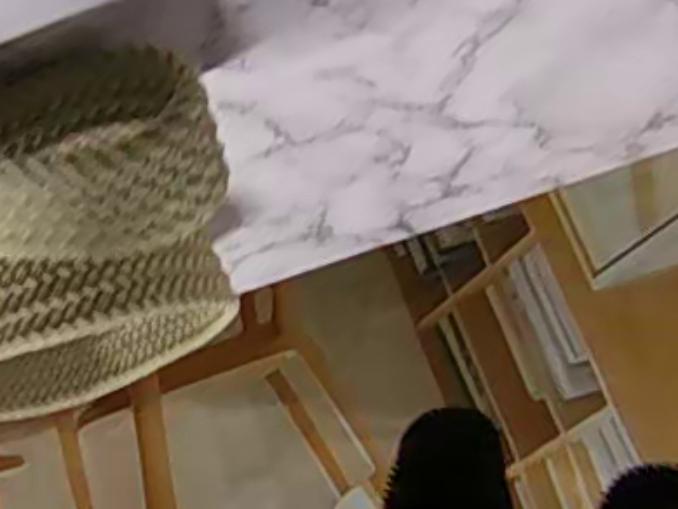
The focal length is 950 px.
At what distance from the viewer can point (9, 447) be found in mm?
591

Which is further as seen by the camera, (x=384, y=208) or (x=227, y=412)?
(x=227, y=412)

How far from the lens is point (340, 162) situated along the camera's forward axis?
0.298 m

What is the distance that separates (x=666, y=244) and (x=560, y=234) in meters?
0.074

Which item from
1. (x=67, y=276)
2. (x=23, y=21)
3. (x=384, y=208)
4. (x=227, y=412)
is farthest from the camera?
(x=227, y=412)

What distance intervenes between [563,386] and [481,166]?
0.345m

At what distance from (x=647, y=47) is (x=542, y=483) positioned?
407 mm

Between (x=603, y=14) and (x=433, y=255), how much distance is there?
430 millimetres

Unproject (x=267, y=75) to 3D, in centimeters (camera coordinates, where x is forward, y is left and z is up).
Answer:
(21.9, 1.7, 4.1)

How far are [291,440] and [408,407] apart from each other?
8.1 cm

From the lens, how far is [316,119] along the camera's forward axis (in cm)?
25.6

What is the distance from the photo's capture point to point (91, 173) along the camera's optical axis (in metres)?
0.176

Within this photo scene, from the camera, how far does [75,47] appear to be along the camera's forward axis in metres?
0.178

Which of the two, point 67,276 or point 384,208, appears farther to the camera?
point 384,208

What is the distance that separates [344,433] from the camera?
2.064ft

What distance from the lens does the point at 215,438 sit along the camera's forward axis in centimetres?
61.8

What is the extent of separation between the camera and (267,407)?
629mm

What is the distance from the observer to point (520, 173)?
375 millimetres

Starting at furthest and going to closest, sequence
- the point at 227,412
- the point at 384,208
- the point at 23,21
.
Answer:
the point at 227,412 → the point at 384,208 → the point at 23,21

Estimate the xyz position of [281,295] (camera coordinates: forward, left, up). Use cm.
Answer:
(65.6, 4.1, -2.9)

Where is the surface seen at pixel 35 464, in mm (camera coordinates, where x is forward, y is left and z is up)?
(592, 196, -136)

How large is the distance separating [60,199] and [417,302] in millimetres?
501
